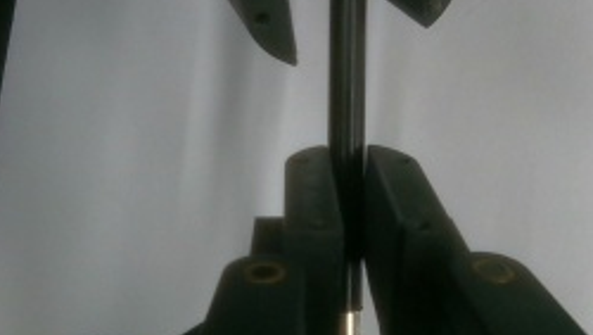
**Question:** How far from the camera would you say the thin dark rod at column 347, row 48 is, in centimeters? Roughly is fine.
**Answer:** 9 cm

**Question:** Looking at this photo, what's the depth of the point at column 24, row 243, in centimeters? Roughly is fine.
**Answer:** 15 cm

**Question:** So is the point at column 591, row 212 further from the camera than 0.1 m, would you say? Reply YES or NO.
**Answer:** YES

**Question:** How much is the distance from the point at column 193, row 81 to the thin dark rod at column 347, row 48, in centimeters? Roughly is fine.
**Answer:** 8 cm

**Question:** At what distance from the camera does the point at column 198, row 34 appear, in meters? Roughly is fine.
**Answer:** 0.16 m

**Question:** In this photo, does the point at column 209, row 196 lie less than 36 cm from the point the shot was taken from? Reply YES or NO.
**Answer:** YES

